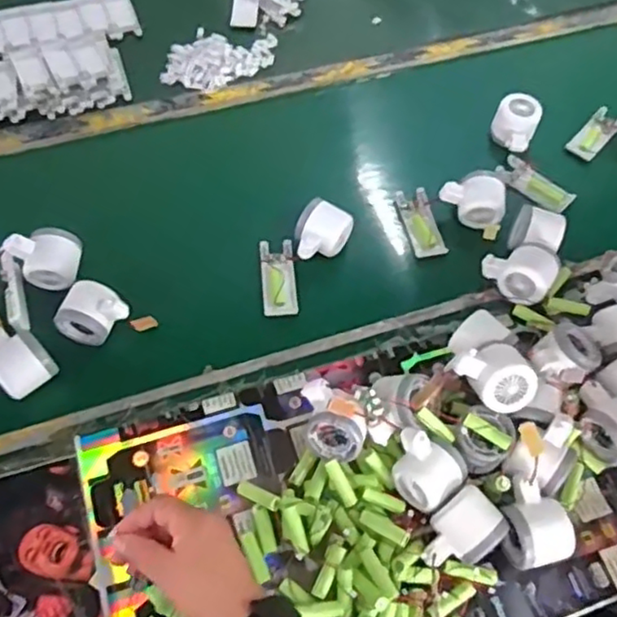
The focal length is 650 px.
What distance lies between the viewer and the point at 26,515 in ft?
2.08

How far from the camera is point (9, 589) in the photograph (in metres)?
0.61

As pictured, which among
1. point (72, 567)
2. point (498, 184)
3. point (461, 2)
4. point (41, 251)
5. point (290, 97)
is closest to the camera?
point (72, 567)

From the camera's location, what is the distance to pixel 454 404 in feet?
2.30

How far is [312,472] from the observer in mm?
662

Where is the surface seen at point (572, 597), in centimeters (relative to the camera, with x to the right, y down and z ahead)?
(25.3, 27.6, 62.1)

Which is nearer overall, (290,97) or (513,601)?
(513,601)

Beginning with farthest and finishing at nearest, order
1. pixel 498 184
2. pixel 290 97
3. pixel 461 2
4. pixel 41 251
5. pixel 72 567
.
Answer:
1. pixel 461 2
2. pixel 290 97
3. pixel 498 184
4. pixel 41 251
5. pixel 72 567

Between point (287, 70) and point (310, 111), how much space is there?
8.2cm

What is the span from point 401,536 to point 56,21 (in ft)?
2.91

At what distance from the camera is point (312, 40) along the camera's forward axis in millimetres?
1019

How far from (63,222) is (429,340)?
0.58 m

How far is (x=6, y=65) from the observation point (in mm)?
912

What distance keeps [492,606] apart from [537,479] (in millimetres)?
126

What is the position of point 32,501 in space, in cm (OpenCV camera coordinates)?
(-27.3, 19.1, 64.1)

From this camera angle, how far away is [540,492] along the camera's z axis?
0.63m

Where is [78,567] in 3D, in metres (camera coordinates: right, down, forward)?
(-0.218, 0.245, 0.615)

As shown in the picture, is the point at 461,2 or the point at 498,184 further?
the point at 461,2

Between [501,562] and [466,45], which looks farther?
[466,45]

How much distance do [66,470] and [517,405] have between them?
45.5cm

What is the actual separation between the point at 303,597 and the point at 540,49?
876 millimetres

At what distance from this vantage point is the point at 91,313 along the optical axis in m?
0.71

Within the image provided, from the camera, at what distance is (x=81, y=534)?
0.63 metres
